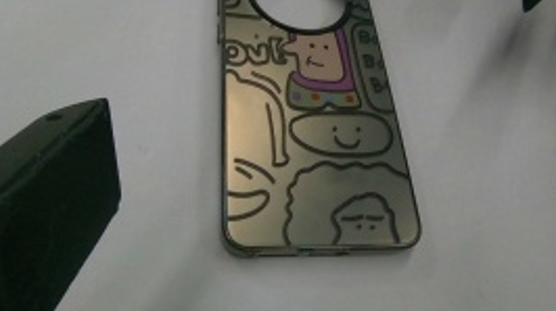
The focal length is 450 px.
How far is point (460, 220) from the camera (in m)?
0.197
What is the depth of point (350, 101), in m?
0.202
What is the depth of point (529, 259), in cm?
19.4
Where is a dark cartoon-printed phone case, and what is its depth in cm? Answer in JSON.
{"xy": [316, 176], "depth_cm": 17.9}
